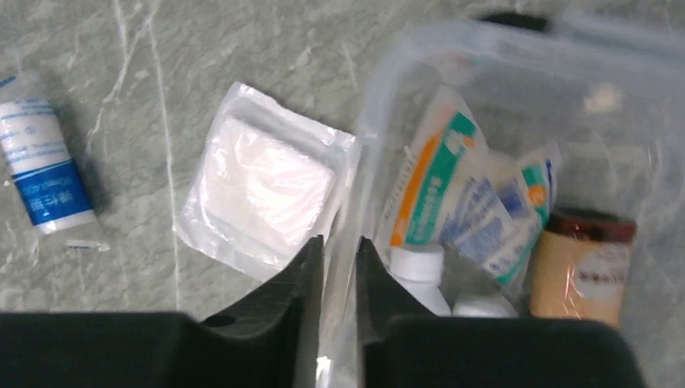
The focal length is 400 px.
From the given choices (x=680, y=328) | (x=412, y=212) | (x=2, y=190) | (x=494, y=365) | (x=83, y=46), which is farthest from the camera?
(x=2, y=190)

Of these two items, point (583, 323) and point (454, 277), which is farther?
point (454, 277)

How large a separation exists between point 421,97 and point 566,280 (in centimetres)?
12.5

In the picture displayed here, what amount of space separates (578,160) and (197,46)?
239mm

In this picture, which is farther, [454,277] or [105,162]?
[105,162]

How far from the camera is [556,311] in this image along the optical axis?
19.8cm

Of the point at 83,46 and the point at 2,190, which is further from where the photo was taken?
the point at 2,190

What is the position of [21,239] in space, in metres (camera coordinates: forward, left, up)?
(0.293, 0.232, -0.033)

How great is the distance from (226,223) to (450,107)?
150 mm

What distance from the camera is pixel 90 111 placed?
0.267 m

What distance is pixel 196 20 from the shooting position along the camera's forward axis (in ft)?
0.808

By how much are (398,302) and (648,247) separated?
22.2 cm

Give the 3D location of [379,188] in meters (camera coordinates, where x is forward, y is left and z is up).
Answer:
(0.245, -0.023, 0.003)

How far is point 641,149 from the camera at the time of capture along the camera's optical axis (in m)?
0.220

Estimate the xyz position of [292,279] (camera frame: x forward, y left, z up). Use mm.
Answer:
(100, 12, -21)

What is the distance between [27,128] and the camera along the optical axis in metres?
0.244

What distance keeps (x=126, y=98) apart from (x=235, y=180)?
0.096 metres

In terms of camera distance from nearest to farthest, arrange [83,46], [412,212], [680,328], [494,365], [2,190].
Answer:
[494,365]
[412,212]
[680,328]
[83,46]
[2,190]

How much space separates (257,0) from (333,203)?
5.09 inches

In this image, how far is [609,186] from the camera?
0.741 feet

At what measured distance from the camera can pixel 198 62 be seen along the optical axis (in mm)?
250

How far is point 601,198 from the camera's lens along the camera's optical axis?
8.96 inches

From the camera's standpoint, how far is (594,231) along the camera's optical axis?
195 millimetres
